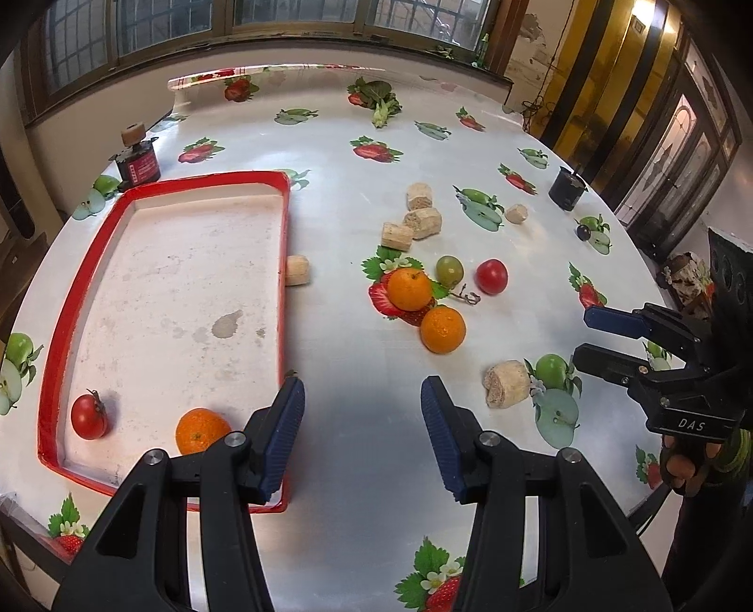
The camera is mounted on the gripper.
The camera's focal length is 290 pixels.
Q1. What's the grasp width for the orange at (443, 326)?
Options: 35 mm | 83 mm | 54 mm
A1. 35 mm

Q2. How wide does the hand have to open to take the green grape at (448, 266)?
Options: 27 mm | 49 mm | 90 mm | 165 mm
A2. 27 mm

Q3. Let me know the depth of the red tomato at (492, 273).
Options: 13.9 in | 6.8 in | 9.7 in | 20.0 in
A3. 9.7 in

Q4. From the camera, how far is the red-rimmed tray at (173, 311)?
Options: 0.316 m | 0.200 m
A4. 0.200 m

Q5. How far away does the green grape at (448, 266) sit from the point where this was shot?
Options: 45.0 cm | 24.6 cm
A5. 24.6 cm

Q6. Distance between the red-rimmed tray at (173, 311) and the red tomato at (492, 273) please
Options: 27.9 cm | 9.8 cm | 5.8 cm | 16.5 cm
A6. 27.9 cm

